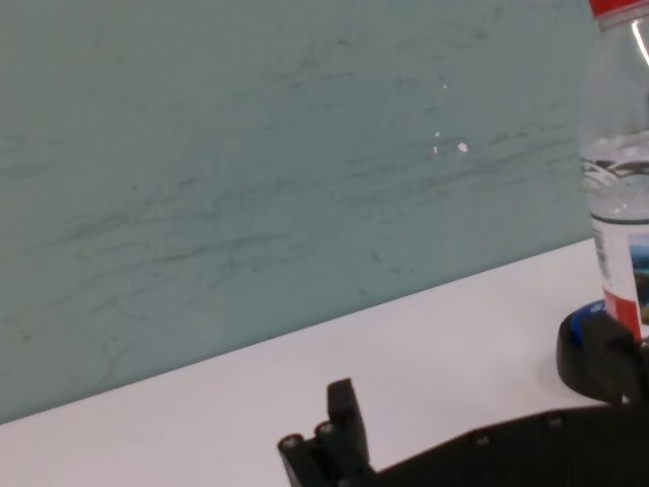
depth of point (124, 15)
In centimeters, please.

about 48.5 centimeters

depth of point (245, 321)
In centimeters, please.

about 56.6 centimeters

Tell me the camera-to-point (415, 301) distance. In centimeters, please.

about 56.9 centimeters

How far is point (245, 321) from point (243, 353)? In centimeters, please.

about 3.0 centimeters

